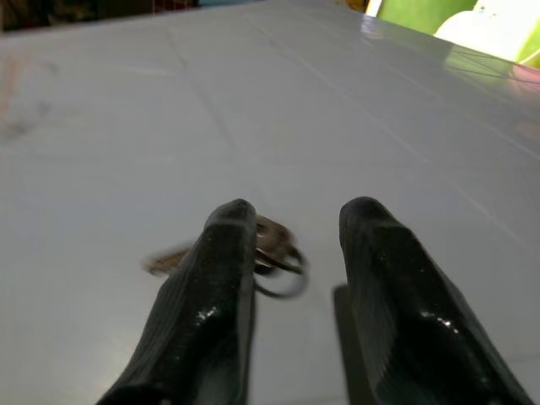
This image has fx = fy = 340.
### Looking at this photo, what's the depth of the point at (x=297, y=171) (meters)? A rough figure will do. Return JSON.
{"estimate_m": 0.18}

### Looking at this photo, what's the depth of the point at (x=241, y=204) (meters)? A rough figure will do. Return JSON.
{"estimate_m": 0.10}

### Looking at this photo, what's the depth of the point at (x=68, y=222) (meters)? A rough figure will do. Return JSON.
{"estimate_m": 0.12}

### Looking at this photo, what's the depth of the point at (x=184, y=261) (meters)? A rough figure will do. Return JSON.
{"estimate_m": 0.08}

